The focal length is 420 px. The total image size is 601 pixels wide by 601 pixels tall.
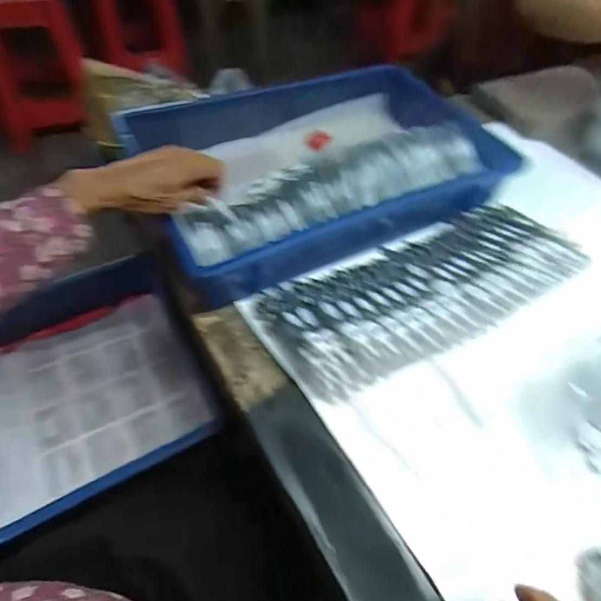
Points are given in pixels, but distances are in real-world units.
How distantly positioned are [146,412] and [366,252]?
1.122ft

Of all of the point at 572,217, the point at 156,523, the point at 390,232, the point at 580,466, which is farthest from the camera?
the point at 572,217

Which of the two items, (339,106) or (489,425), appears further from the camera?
(339,106)

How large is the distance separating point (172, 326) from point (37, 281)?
11.09 inches

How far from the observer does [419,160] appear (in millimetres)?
529

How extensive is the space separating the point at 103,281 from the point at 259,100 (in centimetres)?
34.4

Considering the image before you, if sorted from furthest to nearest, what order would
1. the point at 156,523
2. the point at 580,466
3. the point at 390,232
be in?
the point at 390,232
the point at 156,523
the point at 580,466

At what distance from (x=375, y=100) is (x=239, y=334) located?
490 mm

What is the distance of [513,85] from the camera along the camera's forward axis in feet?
2.591

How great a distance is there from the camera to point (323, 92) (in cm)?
64.1

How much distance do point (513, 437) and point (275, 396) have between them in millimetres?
209

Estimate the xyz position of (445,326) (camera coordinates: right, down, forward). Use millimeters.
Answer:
(131, 23, 380)

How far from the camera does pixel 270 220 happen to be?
1.645 ft

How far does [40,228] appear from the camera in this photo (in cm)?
31.3

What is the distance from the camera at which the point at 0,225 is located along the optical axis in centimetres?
30.9

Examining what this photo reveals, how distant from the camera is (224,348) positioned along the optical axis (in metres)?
0.417

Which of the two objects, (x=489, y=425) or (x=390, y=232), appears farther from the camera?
(x=390, y=232)

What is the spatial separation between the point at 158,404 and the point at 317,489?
0.962 ft

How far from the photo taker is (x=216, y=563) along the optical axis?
14.72 inches

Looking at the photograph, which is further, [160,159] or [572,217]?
[572,217]

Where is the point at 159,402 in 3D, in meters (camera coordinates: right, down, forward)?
(-0.183, 0.133, 0.550)

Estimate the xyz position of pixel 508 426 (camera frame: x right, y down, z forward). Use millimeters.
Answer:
(183, 111, 370)

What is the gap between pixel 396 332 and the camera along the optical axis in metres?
0.360
